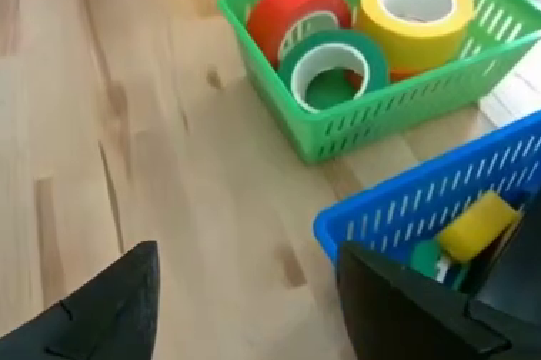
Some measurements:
Query: If the robot grabbed at the view's centre and missed the green basket at (510, 25), on which side of the green basket at (510, 25) did that attempt land, right or left?
Result: Left
Query: One statement says the green basket at (510, 25) is right of the image centre; another says it is left. Which should be rejected, the first or the second?
Result: The second
Query: To drag the small yellow block at (488, 217) away from the green roll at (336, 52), should I pull it rightward in the picture?
Result: Yes
Query: If the camera image is displayed rotated a half-turn, which side, left or right, would the small yellow block at (488, 217) be on relative to the green roll?
Result: Left
Query: Which of the small yellow block at (488, 217) or the green roll sits with a smaller gap to the image's upper border?
Result: The green roll
